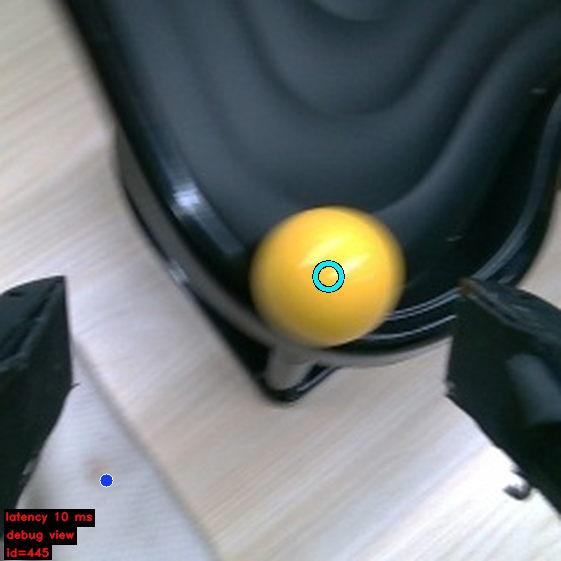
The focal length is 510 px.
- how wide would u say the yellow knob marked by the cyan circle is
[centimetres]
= 3.8
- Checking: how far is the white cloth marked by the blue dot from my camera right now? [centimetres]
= 22.9
